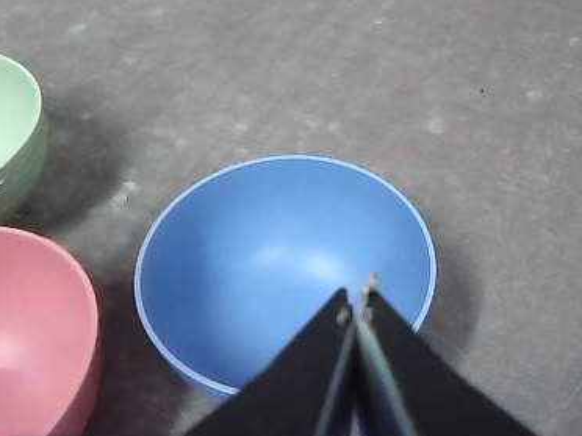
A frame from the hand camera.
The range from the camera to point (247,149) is 51.2cm.
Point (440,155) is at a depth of 49.8cm.
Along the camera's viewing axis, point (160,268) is 37.5cm out.
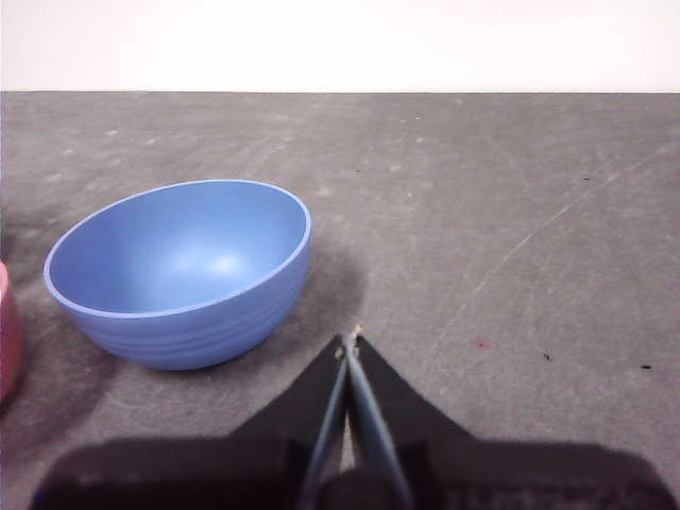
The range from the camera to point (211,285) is 34.4cm.
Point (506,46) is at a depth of 69.2cm.
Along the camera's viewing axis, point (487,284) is 34.3cm out.
